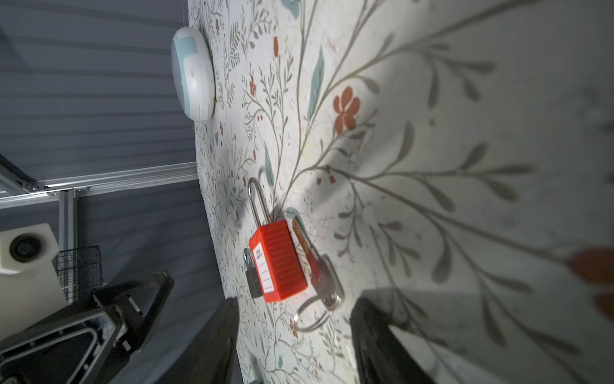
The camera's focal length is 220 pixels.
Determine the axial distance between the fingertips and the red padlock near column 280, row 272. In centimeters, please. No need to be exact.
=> 4
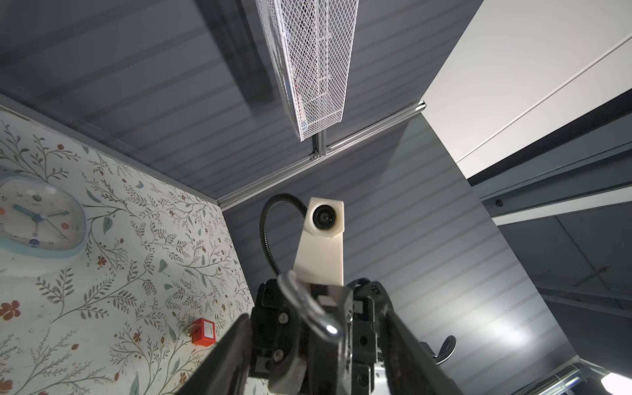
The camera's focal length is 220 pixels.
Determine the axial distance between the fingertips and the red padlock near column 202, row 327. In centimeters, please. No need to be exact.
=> 22
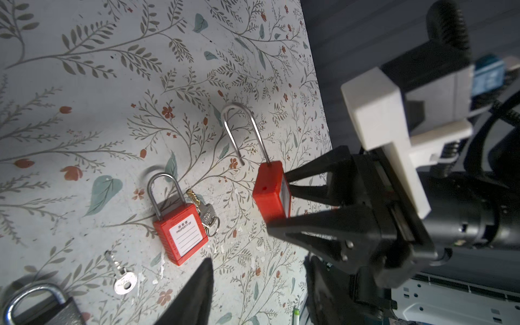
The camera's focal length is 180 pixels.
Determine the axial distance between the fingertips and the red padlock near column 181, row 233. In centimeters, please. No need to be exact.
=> 8
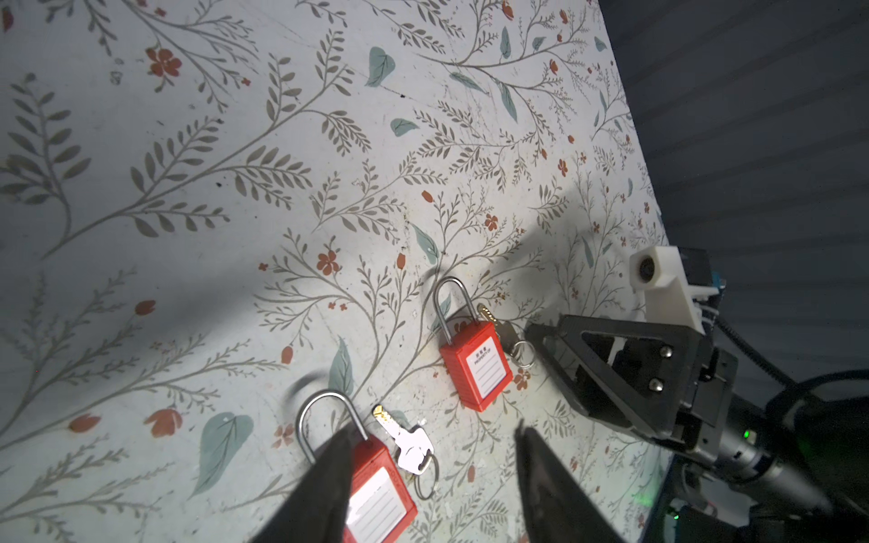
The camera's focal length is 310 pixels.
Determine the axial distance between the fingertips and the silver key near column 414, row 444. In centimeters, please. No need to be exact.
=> 7
